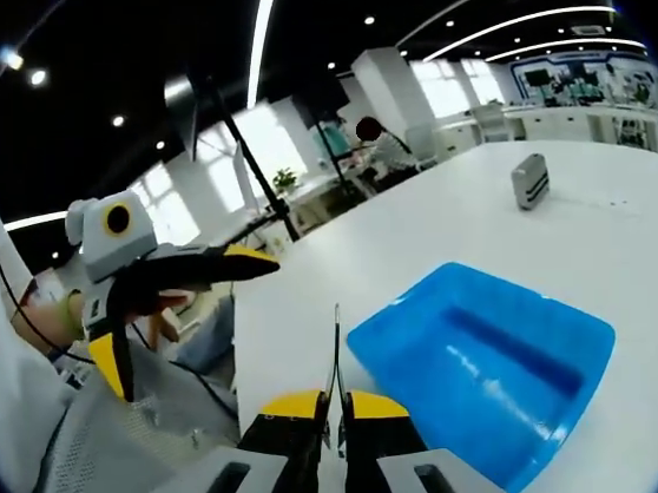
How far is the surface at (177,172) from where the picture was taken? Reply in plain English.
Answer: Estimated at 3.70 meters.
distance the surface at (155,139) and the surface at (158,157)
Reply in plain English.
Answer: approx 0.54 meters
I want to know how far the surface at (155,139) is from the camera. Reply in plain English.
Answer: Roughly 3.05 meters.
Estimate the distance that separates the surface at (177,172) and the surface at (169,165). Reply in plain English.
Answer: About 0.23 meters apart.
If you measured straight from the surface at (236,232) to the surface at (507,195) with a ruler, what would you get? Reply in plain English.
Answer: I get 0.73 meters.
distance camera the surface at (507,195)
Reply in plain English.
Answer: The depth is 0.39 meters.
How far does the camera sit from the surface at (158,157)? Reply in plain English.
Answer: It's roughly 3.51 meters from the lens.
Is the surface at (236,232) located more distant from the camera compared to the surface at (169,165)? Return a boolean.
Answer: False
